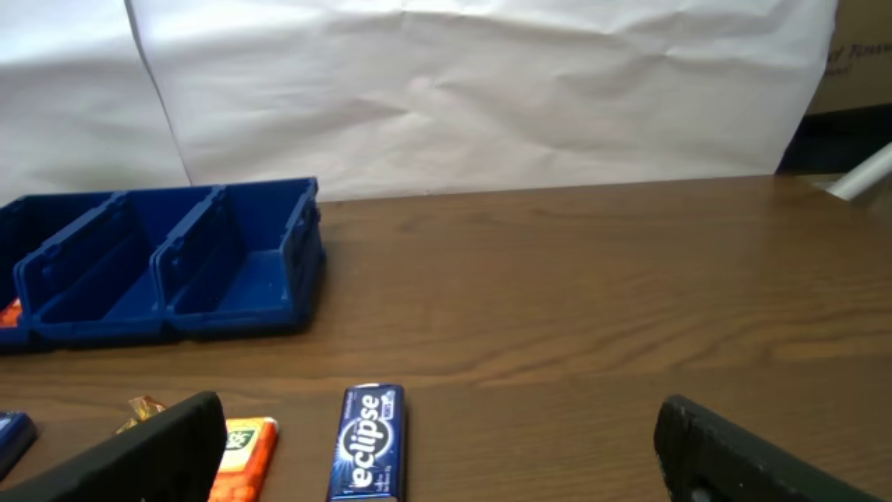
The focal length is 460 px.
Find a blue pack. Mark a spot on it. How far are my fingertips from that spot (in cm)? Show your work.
Where the fingertips would meet: at (444, 395), depth ≈ 9.9 cm
Blue pack: at (370, 448), depth ≈ 25.6 cm
Forward = object depth − fingertip depth = 25.6 − 9.9 = 15.7 cm
Right of the fingertips ≈ -4.1 cm
Down from the fingertips ≈ 7.8 cm
Distance = √(forward² + right² + down²) = √(15.7² + (-4.1)² + 7.8²) = 18.0 cm
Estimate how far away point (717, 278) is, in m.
0.428
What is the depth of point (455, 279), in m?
0.447
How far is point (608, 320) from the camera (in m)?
0.382
